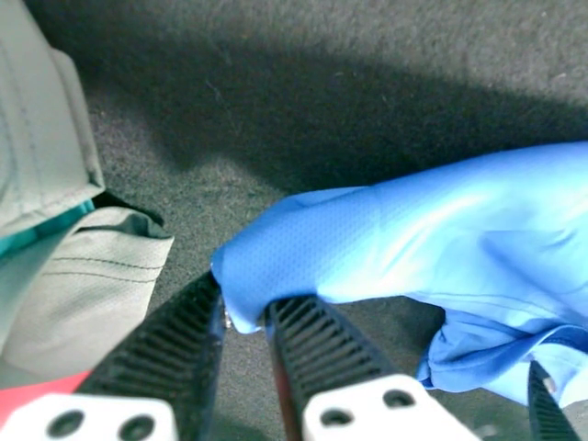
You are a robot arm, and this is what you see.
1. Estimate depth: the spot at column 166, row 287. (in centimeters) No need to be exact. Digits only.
18
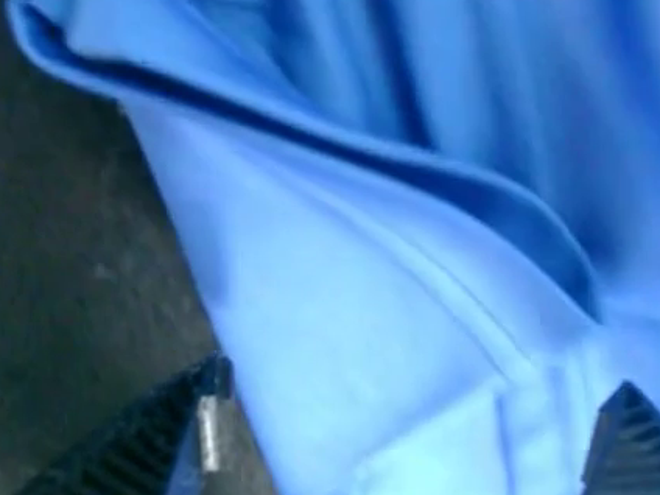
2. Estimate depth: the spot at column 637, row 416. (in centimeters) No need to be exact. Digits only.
11
